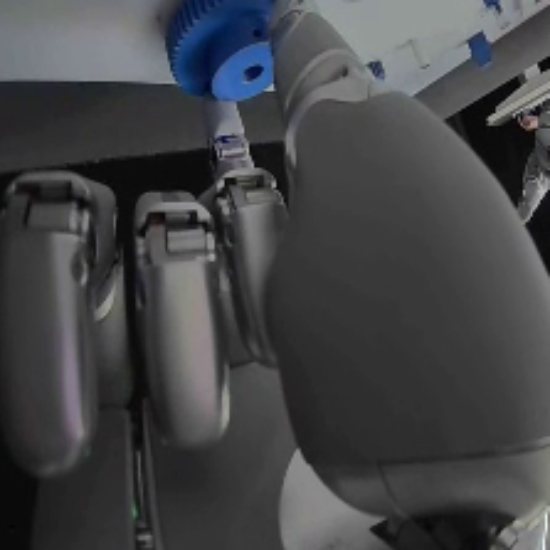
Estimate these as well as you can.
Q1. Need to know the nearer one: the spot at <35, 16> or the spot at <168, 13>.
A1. The spot at <35, 16>.

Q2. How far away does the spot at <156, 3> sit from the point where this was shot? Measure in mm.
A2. ~102 mm.

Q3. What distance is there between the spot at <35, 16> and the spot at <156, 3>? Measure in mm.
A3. ~46 mm.

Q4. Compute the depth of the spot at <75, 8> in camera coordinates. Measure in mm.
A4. ~88 mm.

